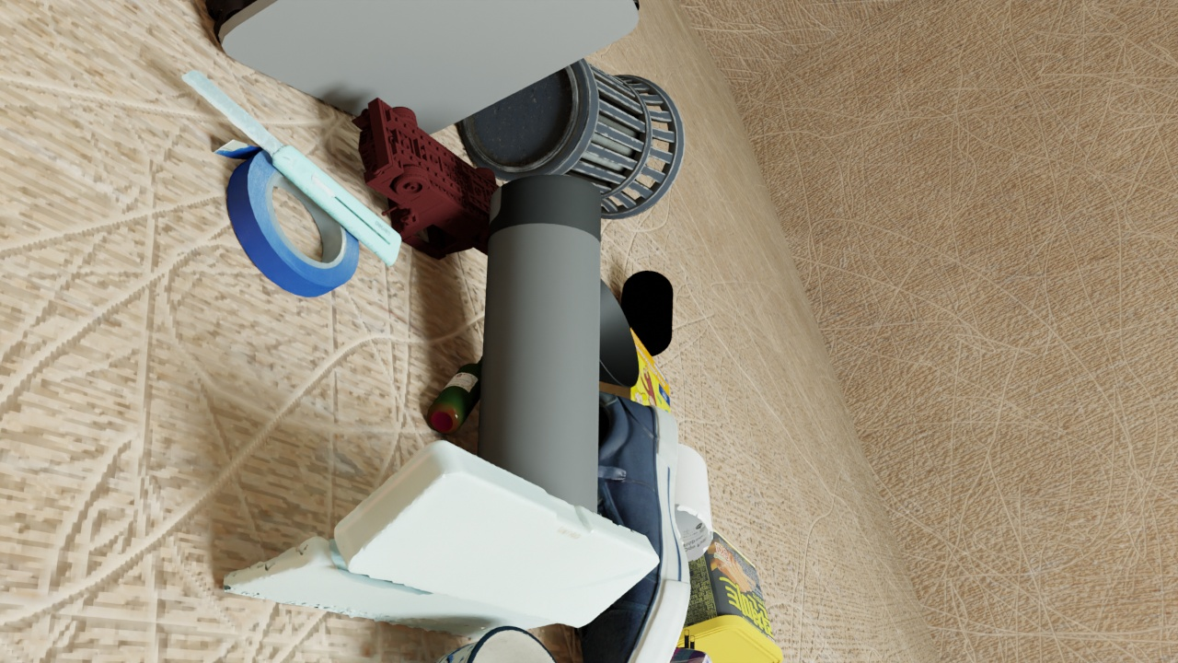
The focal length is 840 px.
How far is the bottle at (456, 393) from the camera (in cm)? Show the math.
Edge pixels: (480, 361), (430, 427)
True span parallel to the image plane: about 6.0 cm
Span in the image = sqrt((480 - 430)^2 + (427 - 361)^2) = 83 px
Depth = focal length * true span / span in the image = 840 * 6.0 / 83 = 60.7 cm
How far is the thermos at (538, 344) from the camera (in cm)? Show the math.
Edge pixels: (545, 175), (538, 487)
True span parallel to the image plane: about 21.9 cm
Span in the image = sqrt((545 - 538)^2 + (487 - 175)^2) = 312 px
Depth = focal length * true span / span in the image = 840 * 21.9 / 312 = 59.0 cm
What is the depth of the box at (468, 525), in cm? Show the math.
Edge pixels: (226, 588), (657, 555)
True span parallel to the image plane: about 21.7 cm
Span in the image = sqrt((657 - 226)^2 + (588 - 555)^2) = 432 px
Depth = focal length * true span / span in the image = 840 * 21.7 / 432 = 42.2 cm
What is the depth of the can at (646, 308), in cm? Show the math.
Edge pixels: (651, 270), (651, 355)
True span parallel to the image plane: about 10.0 cm
Span in the image = 355 - 270 = 85 px
Depth = focal length * true span / span in the image = 840 * 10.0 / 85 = 98.8 cm
